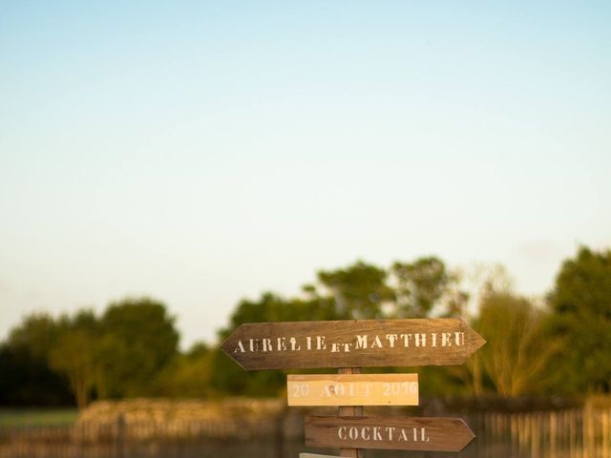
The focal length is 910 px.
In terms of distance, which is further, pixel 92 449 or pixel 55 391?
pixel 55 391

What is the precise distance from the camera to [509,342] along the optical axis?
40125 mm

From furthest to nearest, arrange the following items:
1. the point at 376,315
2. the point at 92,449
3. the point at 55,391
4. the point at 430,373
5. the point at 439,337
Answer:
the point at 55,391, the point at 376,315, the point at 430,373, the point at 92,449, the point at 439,337

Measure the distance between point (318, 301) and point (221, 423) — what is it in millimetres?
35156

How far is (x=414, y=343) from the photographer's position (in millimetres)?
7855

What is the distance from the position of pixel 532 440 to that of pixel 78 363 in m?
53.6

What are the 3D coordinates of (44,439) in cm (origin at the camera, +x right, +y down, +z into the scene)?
(-576, 464, 2011)

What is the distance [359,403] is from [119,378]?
222ft

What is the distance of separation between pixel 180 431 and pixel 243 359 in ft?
46.2

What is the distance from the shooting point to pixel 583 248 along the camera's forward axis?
36.7 m

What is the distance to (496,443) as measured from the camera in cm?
2119

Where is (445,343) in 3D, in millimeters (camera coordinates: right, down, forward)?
(1191, 972, 7770)

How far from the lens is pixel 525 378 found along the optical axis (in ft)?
133

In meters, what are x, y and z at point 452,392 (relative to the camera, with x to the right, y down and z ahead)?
(7.04, 7.87, 43.84)

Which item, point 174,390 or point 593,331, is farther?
point 174,390

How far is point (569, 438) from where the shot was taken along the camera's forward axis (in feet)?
71.3

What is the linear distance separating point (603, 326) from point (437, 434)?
30397 millimetres

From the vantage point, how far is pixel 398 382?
8000 mm

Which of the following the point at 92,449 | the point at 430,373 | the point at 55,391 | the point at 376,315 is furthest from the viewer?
the point at 55,391

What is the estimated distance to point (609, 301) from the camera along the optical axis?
3562 cm

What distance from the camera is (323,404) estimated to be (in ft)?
27.4

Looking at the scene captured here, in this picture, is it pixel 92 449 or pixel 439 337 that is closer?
pixel 439 337

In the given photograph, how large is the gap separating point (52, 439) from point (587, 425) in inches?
483
